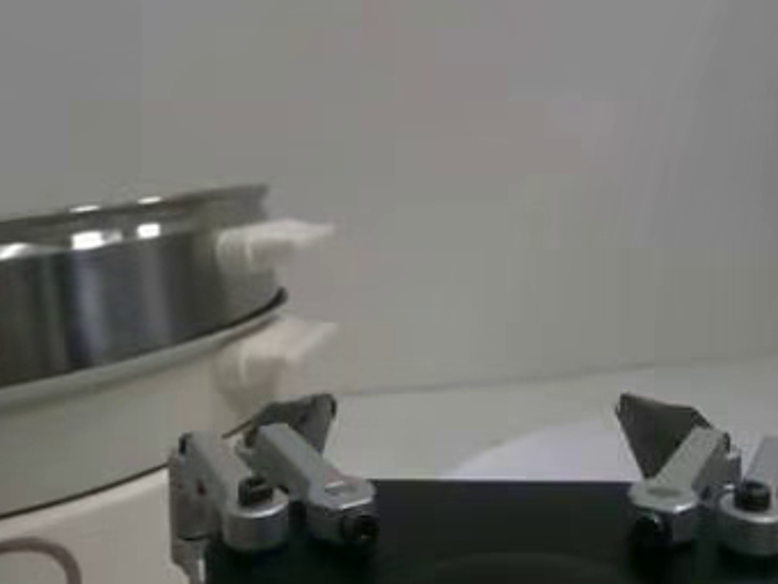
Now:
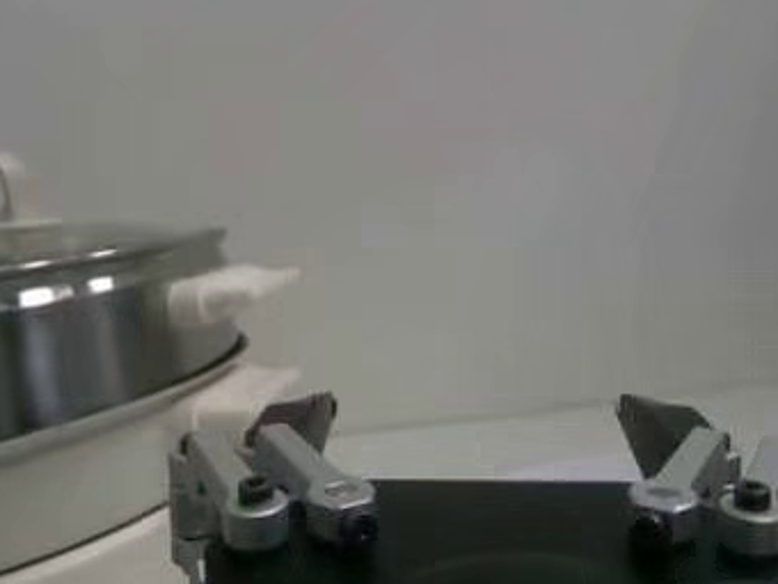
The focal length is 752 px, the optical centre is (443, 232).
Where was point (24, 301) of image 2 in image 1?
[76, 244]
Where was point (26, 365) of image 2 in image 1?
[78, 305]
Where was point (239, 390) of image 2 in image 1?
[278, 341]
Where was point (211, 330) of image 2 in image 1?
[257, 279]
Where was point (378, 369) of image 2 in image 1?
[406, 330]
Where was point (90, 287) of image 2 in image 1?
[139, 233]
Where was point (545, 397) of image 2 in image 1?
[570, 361]
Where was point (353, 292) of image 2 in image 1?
[383, 252]
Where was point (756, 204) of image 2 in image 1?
out of view
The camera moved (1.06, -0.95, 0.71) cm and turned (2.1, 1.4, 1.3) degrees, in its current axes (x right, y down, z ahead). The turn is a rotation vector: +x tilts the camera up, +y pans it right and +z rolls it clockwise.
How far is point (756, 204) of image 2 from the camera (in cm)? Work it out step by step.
Match in image 1: out of view, so can't triangulate
Estimated depth ≈ 70.5 cm
